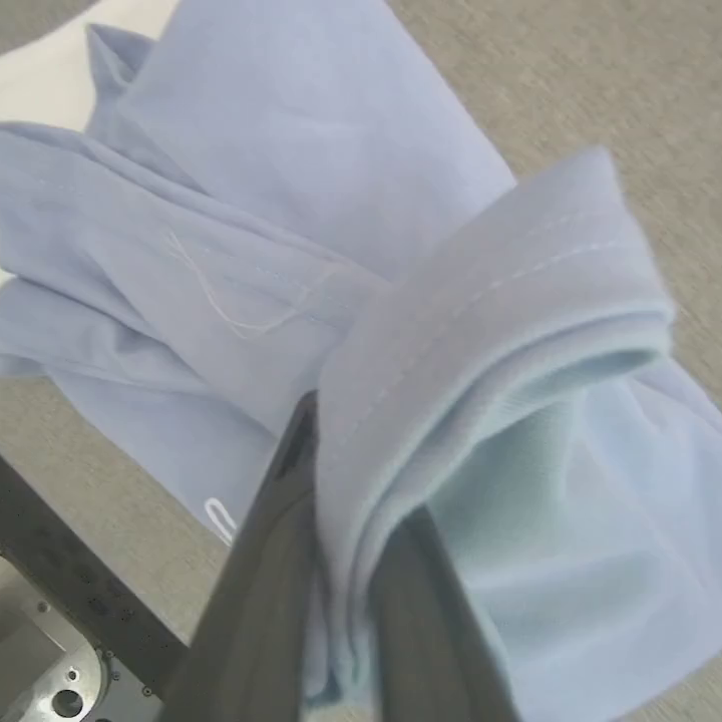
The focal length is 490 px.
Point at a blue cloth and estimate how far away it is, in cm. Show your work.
Position in the image: (277, 239)
Edges: (92, 59), (696, 666)
Span in pixels = sqrt((696 - 92)^2 + (666 - 59)^2) = 856 px
True span: about 28.5 cm
Depth = focal length * true span / span in pixels = 490 * 28.5 / 856 = 16.3 cm
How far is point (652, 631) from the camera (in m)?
0.154
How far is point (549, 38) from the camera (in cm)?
15.3
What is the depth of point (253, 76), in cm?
16.1
